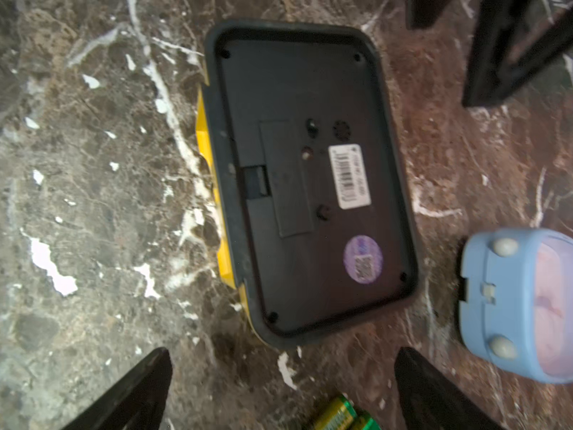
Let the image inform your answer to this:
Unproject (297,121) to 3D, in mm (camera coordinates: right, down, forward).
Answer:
(5, -46, 129)

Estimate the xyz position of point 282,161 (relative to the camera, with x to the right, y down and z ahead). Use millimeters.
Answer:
(-2, -25, 122)

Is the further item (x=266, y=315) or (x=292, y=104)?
(x=292, y=104)

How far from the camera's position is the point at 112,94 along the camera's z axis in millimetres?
134

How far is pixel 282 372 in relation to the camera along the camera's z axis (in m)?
0.142

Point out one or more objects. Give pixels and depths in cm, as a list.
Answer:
- yellow alarm (312,179): 12.5 cm

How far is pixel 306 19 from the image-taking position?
18.1 cm

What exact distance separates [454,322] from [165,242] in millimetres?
212

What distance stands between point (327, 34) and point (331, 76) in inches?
0.88

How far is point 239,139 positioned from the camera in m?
0.118

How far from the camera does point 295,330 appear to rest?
4.37 inches

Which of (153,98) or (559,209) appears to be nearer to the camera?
(153,98)

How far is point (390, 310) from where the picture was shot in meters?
0.124

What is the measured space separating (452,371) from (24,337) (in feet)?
0.864

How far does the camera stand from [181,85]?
0.482 ft

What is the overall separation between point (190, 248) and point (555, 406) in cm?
32.4

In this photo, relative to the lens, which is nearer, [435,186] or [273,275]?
[273,275]

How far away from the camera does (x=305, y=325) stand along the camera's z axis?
0.371ft
